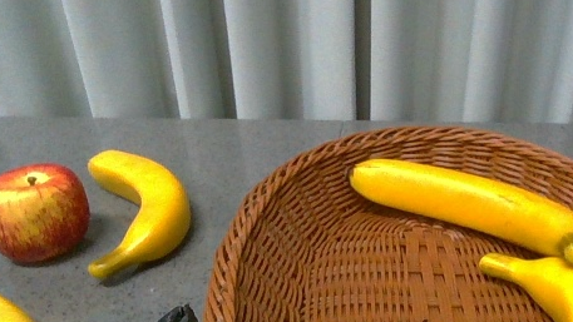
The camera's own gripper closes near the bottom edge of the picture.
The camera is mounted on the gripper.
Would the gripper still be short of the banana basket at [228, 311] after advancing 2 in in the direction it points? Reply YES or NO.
YES

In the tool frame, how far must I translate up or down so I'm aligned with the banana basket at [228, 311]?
Shift 3.7 in down.

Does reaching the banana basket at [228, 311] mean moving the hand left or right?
Left, judging by the image.

